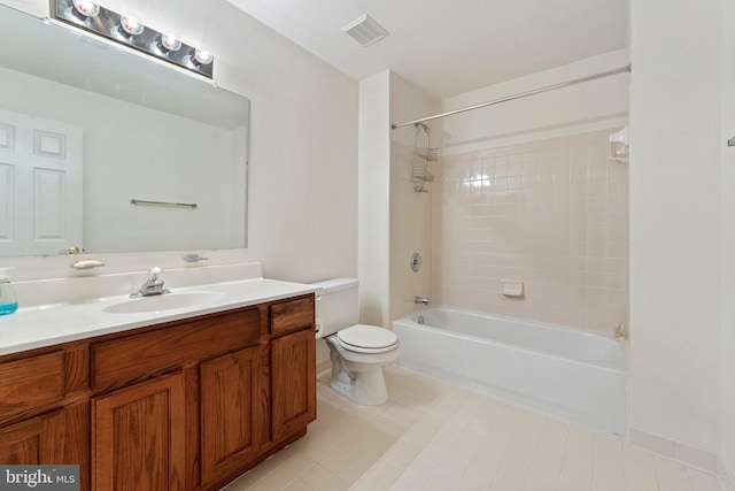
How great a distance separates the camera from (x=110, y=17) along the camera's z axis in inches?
53.2

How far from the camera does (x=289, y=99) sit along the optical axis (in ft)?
6.95

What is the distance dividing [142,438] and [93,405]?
0.20m

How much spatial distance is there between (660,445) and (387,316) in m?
1.67

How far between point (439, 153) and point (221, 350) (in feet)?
8.58

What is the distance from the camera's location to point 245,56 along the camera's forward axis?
1865 millimetres

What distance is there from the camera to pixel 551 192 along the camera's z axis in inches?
99.1

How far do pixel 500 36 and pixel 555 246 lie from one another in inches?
62.5

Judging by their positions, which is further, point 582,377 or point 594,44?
point 594,44

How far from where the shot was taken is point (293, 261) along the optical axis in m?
2.16

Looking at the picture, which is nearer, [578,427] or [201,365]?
[201,365]

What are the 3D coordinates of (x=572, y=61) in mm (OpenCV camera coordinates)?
(1577, -1414, 2414)

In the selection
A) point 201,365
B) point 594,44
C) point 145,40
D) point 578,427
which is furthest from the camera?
point 594,44

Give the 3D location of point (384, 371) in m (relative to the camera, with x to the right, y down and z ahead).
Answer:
(0.13, 0.97, 2.41)

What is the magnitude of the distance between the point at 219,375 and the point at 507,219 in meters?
2.44

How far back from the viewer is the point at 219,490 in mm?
1271

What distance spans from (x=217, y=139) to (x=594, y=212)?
2615 mm

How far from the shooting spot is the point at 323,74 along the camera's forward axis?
2361 millimetres

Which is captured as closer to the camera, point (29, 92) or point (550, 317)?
point (29, 92)

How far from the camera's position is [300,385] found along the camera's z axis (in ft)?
4.99

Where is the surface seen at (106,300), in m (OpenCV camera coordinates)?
(-1.09, 0.23, 1.31)

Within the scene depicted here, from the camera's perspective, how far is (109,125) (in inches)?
54.3

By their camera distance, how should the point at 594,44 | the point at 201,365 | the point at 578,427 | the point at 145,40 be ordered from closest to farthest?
1. the point at 201,365
2. the point at 145,40
3. the point at 578,427
4. the point at 594,44
